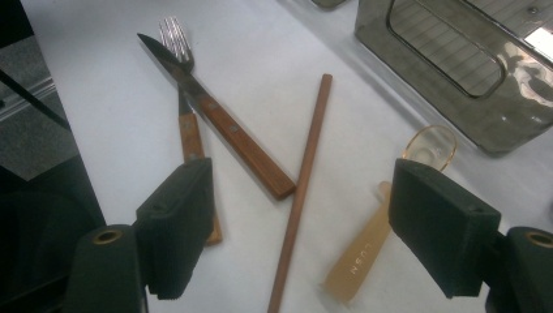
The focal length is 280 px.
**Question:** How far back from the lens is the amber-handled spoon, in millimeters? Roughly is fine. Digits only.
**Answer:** 197

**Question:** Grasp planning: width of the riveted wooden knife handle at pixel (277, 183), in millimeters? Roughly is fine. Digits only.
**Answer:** 15

